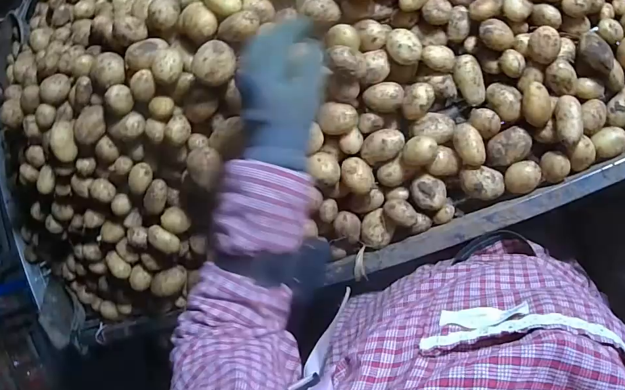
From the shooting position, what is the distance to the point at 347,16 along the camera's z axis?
52.2 cm

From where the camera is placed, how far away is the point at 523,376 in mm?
180

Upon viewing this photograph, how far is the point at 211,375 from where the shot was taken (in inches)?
11.32

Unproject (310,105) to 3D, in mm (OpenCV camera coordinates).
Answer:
(-1, -92, 411)

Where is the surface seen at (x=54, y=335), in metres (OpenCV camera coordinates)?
(-0.746, 0.404, 0.948)

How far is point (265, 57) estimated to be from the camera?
0.396 meters

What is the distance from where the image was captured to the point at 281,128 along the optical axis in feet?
1.310

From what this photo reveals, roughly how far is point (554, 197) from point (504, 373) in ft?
1.246

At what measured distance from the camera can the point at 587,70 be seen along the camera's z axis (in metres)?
0.445

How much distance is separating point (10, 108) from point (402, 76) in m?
0.648

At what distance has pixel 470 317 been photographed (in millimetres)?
260

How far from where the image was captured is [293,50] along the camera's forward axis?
39.3 cm

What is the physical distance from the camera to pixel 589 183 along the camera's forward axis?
1.501ft

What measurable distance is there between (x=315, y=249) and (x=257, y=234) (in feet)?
0.238

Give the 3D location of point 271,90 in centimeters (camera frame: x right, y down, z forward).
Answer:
(-3.9, -10.5, 39.3)
